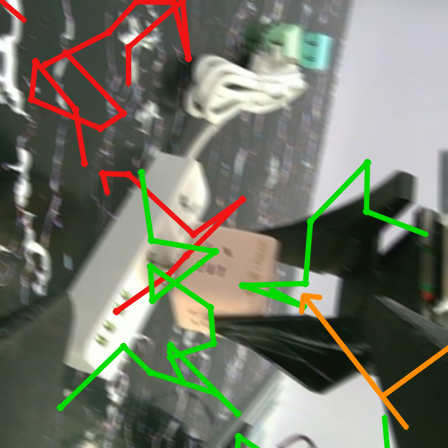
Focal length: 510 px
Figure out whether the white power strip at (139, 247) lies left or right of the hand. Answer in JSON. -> {"value": "left"}
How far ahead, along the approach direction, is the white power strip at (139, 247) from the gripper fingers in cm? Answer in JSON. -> {"value_cm": 12.2}
